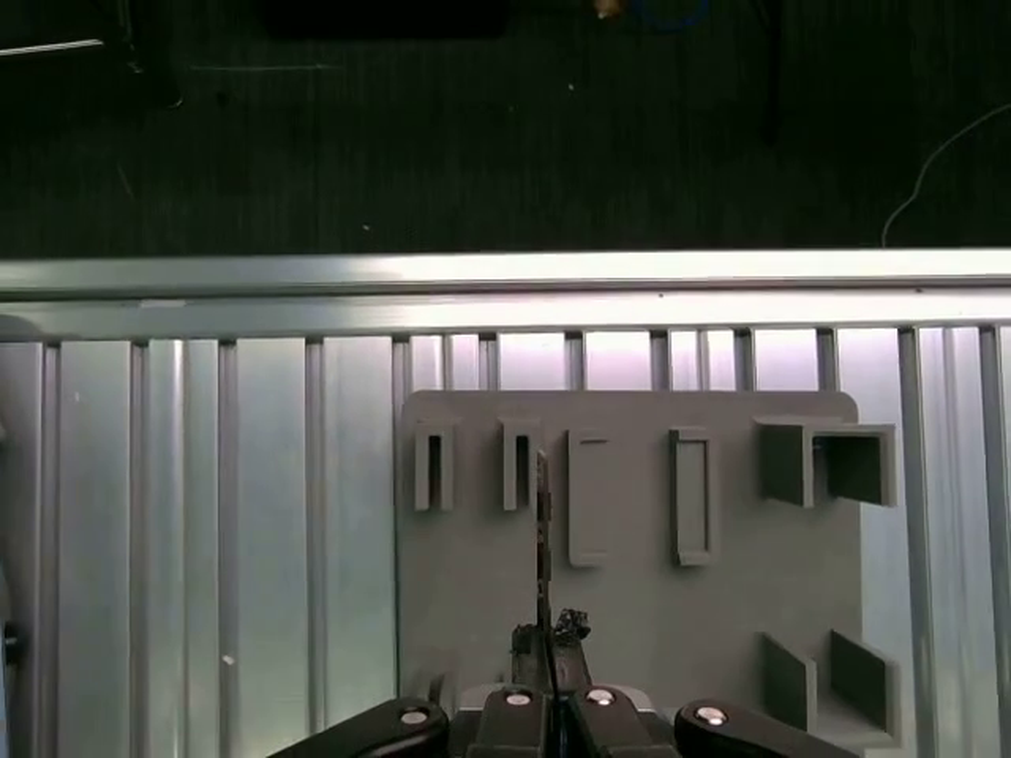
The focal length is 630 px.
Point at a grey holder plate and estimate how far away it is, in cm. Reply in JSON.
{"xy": [706, 528], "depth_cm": 26.7}
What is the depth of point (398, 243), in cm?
108.1
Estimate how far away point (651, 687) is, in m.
0.28
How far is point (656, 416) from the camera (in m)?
0.28
